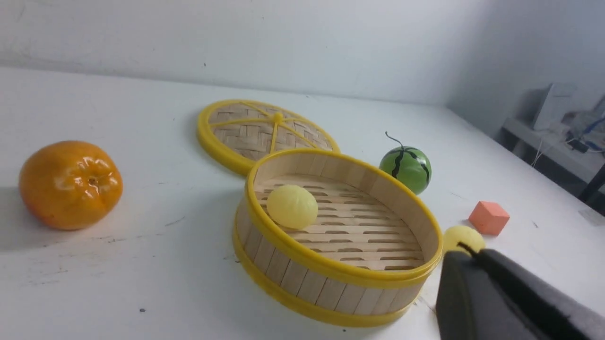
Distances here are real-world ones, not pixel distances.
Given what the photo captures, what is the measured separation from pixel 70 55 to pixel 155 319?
0.501 m

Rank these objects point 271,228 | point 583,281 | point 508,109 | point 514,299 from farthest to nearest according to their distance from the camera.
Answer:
point 508,109 → point 583,281 → point 271,228 → point 514,299

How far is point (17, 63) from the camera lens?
0.632 metres

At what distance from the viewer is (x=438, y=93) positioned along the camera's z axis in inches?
45.45

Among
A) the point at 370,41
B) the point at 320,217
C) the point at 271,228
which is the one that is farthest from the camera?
the point at 370,41

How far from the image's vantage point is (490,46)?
3.724ft

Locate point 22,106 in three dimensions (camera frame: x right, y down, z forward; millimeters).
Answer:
(-353, -86, 537)

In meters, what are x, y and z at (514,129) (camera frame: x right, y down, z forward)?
(0.680, -0.151, 1.393)

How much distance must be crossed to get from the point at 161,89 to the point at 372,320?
519 mm

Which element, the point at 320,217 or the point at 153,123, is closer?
the point at 320,217

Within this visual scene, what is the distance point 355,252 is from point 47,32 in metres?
0.554

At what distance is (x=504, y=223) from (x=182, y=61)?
0.589 meters

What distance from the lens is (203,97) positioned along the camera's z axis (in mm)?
739

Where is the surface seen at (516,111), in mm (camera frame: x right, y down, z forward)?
(680, -207, 1381)

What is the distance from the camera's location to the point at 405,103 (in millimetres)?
1112

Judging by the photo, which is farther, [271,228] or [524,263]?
[524,263]

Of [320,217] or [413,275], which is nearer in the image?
[413,275]

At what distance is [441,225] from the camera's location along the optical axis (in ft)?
2.046

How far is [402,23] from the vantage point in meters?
0.949

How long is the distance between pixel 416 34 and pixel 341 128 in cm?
34.1

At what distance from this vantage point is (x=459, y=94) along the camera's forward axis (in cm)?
119.7

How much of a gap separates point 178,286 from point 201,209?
0.116 metres

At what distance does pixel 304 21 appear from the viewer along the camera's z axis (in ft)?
2.710
